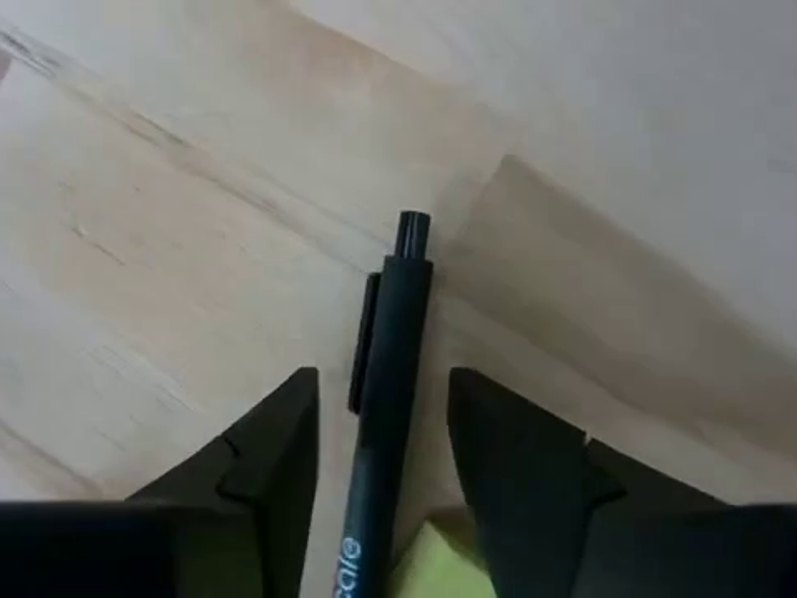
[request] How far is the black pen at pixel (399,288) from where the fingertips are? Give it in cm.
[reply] about 2.4 cm
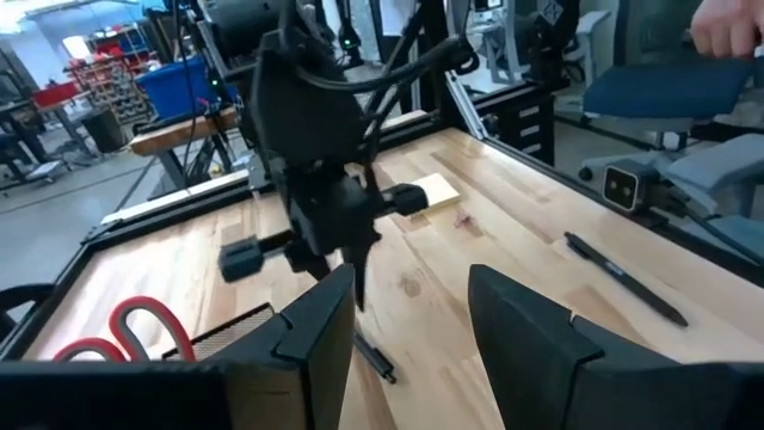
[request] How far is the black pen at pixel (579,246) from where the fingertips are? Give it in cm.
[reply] about 35.2 cm
